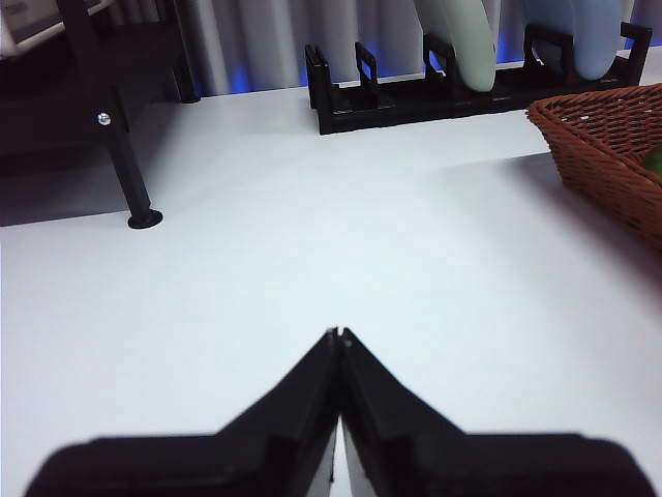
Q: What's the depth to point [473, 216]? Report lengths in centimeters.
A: It's about 38.0 centimeters away.
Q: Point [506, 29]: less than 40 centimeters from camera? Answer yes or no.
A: No.
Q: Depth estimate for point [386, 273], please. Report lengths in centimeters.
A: Looks like 32.5 centimeters.
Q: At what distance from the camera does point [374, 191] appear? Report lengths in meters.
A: It's 0.430 meters away.
